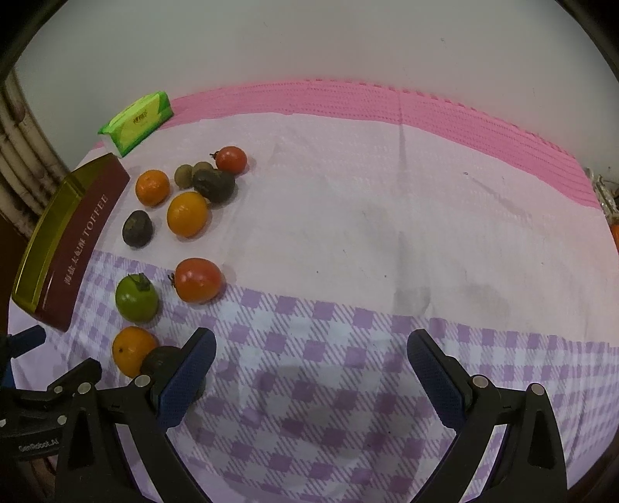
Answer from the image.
Q: the depth at the surface at (139, 322) (m)?
A: Roughly 0.145 metres.
Q: Camera-to-surface at (401, 176) range (m)?
A: Roughly 0.211 metres.
Q: Say the depth of the surface at (465, 384). (in m)
A: Roughly 0.063 metres.
Q: Ranking the surface at (268, 202) and the surface at (230, 102) by distance from the camera, which comes out farther?
A: The surface at (230, 102).
Q: Checking: how far is the surface at (401, 176) from the surface at (470, 172) (m)?
A: Roughly 0.096 metres.
Q: Let me know the depth of the surface at (470, 172). (in m)
A: Roughly 0.214 metres.
Q: i need the depth for the surface at (270, 166)
(in m)
A: Roughly 0.230 metres.
